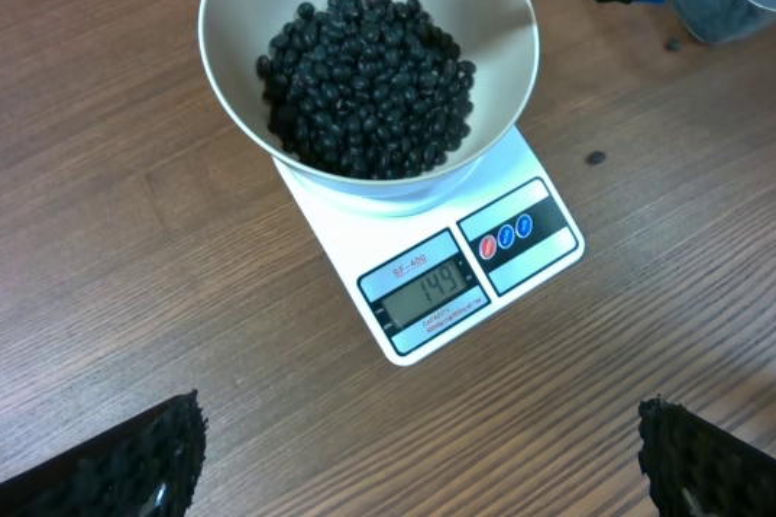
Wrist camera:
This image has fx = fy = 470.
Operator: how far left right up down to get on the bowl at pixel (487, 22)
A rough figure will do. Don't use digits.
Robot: three centimetres to the right; eight centimetres up
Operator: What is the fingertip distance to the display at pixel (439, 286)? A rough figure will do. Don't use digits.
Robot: twenty centimetres
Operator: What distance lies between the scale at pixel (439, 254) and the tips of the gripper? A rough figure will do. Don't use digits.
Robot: twenty centimetres
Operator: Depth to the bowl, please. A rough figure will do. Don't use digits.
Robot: twenty-eight centimetres
